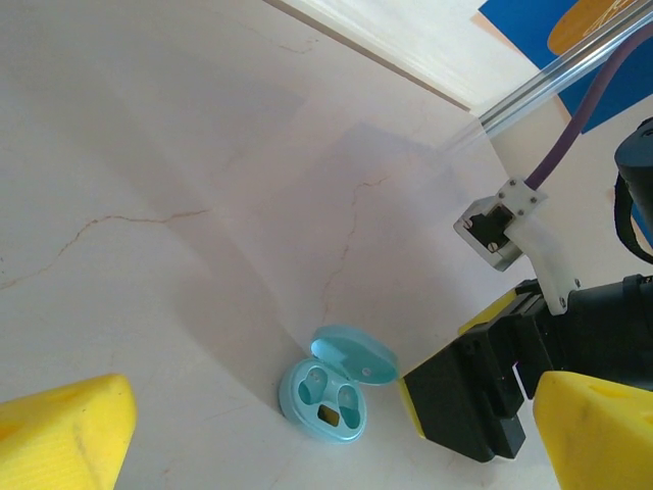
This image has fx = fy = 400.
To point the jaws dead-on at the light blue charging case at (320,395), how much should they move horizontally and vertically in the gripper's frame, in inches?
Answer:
Left by 0.2 inches / down by 4.2 inches.
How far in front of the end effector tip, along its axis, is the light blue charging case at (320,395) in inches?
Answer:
4.0 inches.
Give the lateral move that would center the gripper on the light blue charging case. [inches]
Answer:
Left by 0.2 inches.
